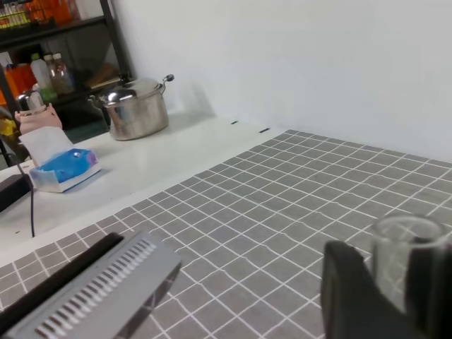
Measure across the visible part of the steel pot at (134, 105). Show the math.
Actual size ≈ 18.3 cm
Edges: (134, 80), (147, 134)
Apparent size = √((147 − 134)² + (134 − 80)²) = 56 px
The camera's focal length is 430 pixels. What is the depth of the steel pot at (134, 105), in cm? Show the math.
Depth = focal length × actual size / apparent size = 430 × 18.3 / 56 = 140.5 cm
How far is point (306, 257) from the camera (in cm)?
59.4
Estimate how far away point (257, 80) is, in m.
1.122
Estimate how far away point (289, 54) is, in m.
0.986
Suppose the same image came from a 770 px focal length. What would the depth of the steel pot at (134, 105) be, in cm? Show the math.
Depth = focal length × actual size / apparent size = 770 × 18.3 / 56 = 251.6 cm
